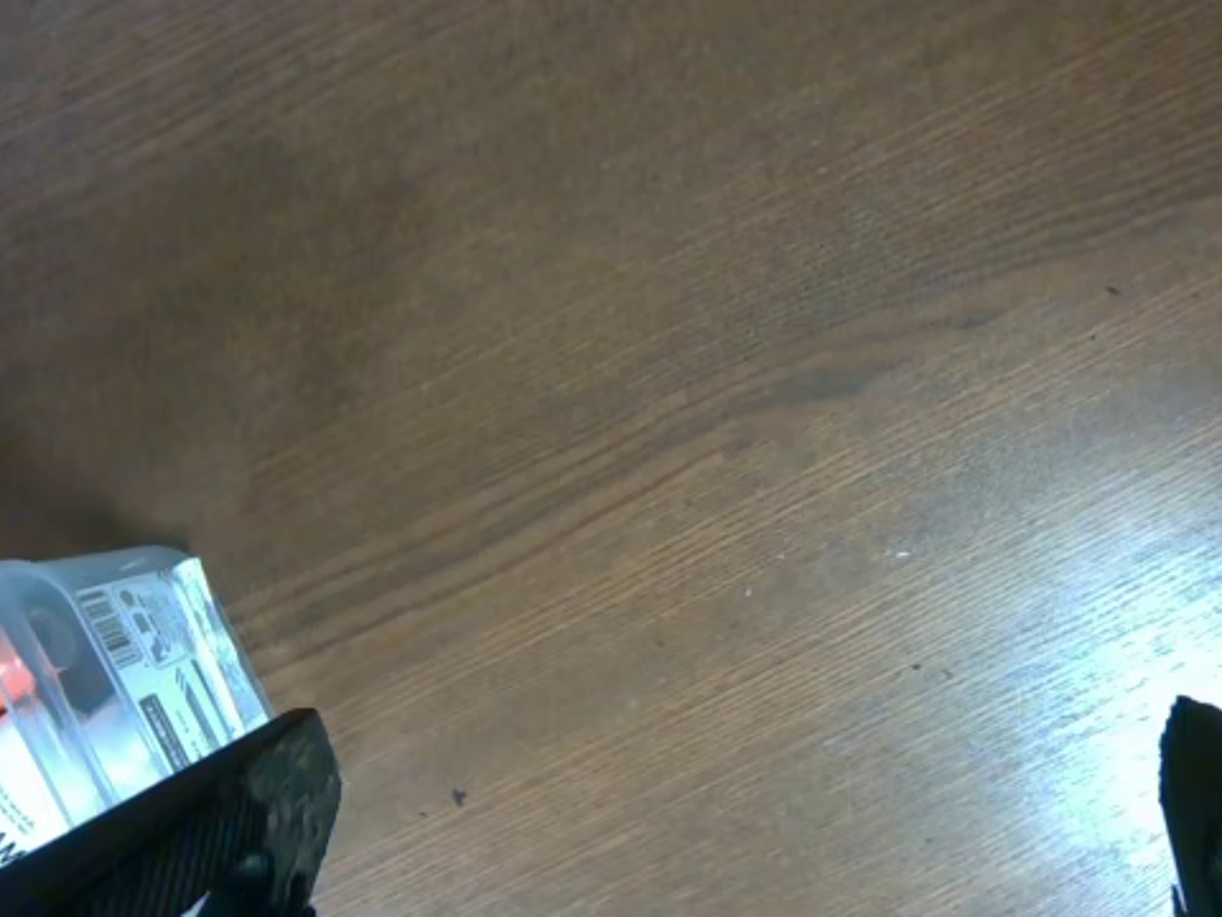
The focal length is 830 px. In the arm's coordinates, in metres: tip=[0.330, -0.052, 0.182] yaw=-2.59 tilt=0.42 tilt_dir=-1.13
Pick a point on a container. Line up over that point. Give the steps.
Container: at (67, 683)
Where the gripper would land: (691, 550)
Offset right in the image ≈ -0.148 m
Offset up in the image ≈ -0.021 m
Image right, in the arm's axes = (cos(yaw), sin(yaw)) = (cos(-2.59), sin(-2.59)) = (-0.852, -0.524)
Image up, in the arm's axes = (-sin(yaw), cos(yaw)) = (0.524, -0.852)
Move = offset right × image right + offset up × image up = -0.148 × (-0.852, -0.524) + (-0.021) × (0.524, -0.852) = (0.115, 0.095) m
Target = tip + move = (0.330, -0.052) + (0.115, 0.095) = (0.445, 0.043) m
Length of the move = √(0.115² + 0.095²) = 0.149 m
Lined up before the move (within 0.02 m)? 0.149 ≥ 0.02, so no
